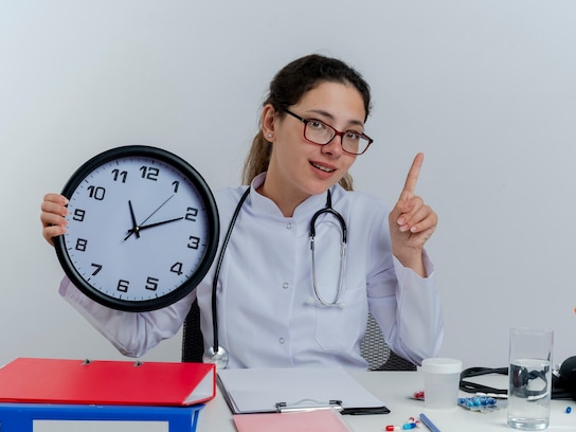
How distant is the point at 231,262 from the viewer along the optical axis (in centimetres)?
206

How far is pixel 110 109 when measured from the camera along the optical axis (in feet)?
9.64

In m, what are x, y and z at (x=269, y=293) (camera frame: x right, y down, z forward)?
(-0.05, 0.19, 2.03)

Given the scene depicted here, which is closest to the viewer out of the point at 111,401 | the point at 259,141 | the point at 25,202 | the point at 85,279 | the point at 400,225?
the point at 111,401

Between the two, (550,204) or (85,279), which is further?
(550,204)

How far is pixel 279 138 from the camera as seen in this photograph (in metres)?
2.10

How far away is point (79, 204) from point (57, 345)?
1549 mm

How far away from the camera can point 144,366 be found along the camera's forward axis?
1417 millimetres

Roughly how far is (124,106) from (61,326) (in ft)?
2.67

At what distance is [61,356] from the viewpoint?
9.62 feet

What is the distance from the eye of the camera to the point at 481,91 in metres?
3.10

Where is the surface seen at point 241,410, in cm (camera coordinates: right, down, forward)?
(-8, 33, 140)

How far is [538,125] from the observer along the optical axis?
3108 millimetres

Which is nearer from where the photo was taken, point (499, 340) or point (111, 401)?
point (111, 401)

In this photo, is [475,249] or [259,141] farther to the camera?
[475,249]

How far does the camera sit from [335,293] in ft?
6.69

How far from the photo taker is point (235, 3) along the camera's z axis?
2.98 metres

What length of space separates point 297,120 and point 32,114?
4.20 ft

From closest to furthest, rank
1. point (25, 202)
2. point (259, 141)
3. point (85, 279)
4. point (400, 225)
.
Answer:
point (85, 279) < point (400, 225) < point (259, 141) < point (25, 202)

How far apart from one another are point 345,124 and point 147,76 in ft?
3.81

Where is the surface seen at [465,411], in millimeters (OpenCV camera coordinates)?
(319, 351, 1474)

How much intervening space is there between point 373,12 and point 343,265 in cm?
135

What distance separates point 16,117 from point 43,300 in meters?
0.65
